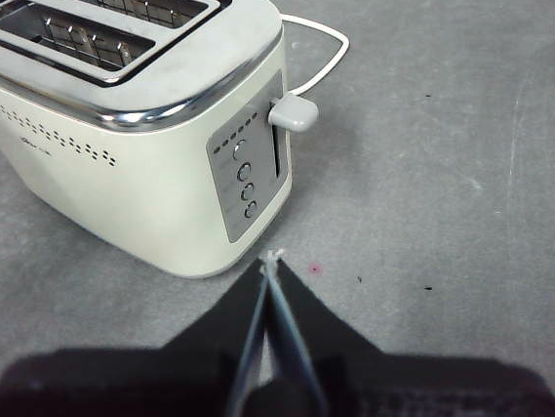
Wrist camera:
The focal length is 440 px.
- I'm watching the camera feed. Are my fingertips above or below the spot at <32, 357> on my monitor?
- above
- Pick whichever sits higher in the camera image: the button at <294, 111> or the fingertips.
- the button at <294, 111>
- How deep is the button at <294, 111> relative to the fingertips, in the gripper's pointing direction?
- about 17.4 centimetres
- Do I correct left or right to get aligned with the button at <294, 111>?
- right
